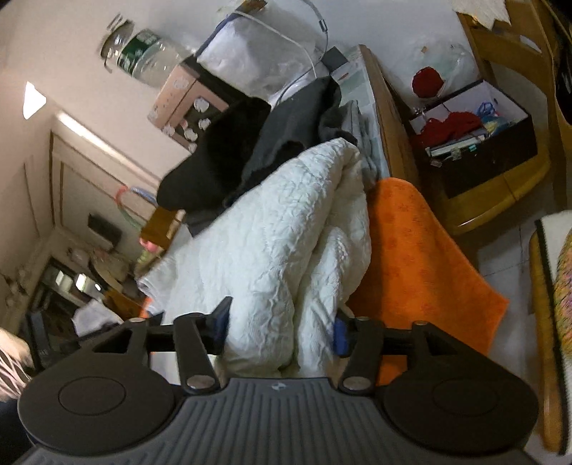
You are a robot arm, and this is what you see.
Prompt: Is the spot at column 414, row 170 less than 0.51 m out from the lens?
Response: yes

Prompt: More than 0.3 m between the camera and the spot at column 203, row 219?
Response: yes

Prompt: camera to the spot at column 359, row 352 distance pls
Report lengths in meters. Round it. Leave out the unit.
Response: 0.07

Prompt: Hey, which is nearer the camera, the spot at column 84, row 287 or the spot at column 379, row 333?
Response: spot at column 379, row 333

Prompt: Need depth of the spot at column 176, row 73 from the camera. Report lengths in meters. Round it. Leave out the unit.
Response: 0.63

Prompt: Distance from the spot at column 203, row 219 to the spot at column 379, row 333? Report lengths in meters. Round it. Leave out the unit.
Response: 0.38

